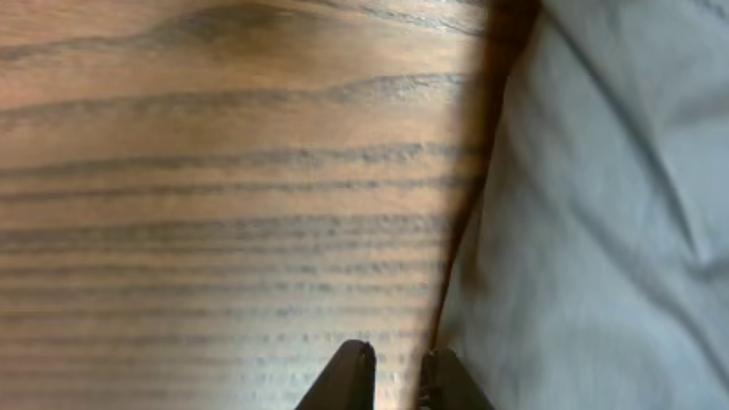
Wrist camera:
does the surface at (x=425, y=21) sit further than 20 cm away from the lens
Reply YES or NO.

NO

camera to the surface at (x=180, y=307) distance pls

Approximately 16.0 cm.

What's the depth of the surface at (x=192, y=111) in this frame?

About 14.4 cm from the camera.

the camera and the surface at (x=724, y=125) more than 20 cm apart? Reply YES or NO.

NO

What depth does the camera see the surface at (x=425, y=201) at?

Depth: 15.6 cm.

Can you tell how far the surface at (x=488, y=44) is from the camera?

Its depth is about 14.3 cm.

From the camera, how far is the surface at (x=543, y=173)?

14.5 cm from the camera.

Please compute the straight-line distance between the surface at (x=180, y=307) and the surface at (x=543, y=173).

Best guess: 10.3 cm.

